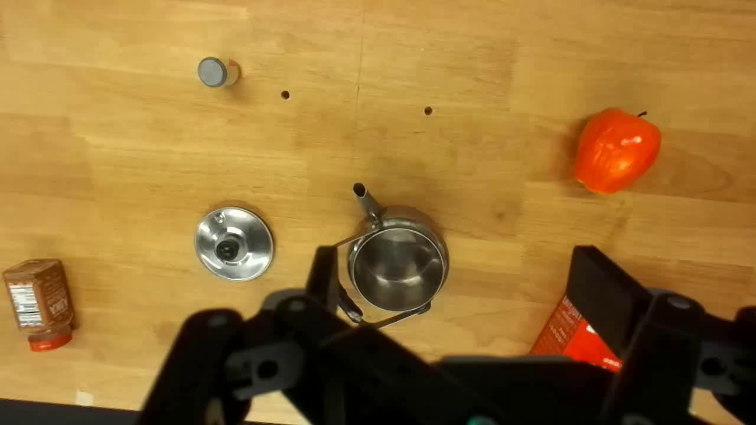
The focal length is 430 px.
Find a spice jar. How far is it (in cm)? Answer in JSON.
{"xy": [35, 278], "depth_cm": 50.5}
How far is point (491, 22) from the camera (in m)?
0.457
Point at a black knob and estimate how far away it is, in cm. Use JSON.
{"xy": [227, 249], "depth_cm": 50.9}
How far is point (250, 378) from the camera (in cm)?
11.0
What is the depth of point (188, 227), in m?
0.527
